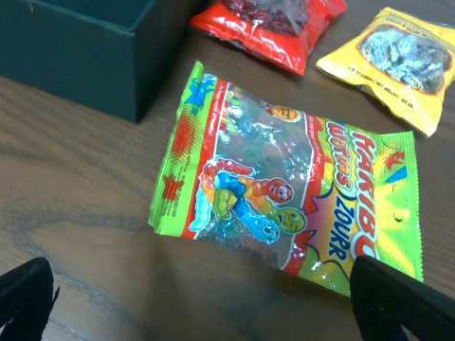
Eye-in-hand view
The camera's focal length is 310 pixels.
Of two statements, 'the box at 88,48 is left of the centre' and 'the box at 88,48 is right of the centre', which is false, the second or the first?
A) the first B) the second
B
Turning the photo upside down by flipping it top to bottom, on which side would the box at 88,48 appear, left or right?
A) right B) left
B
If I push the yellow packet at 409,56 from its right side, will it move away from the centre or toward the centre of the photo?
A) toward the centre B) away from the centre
A
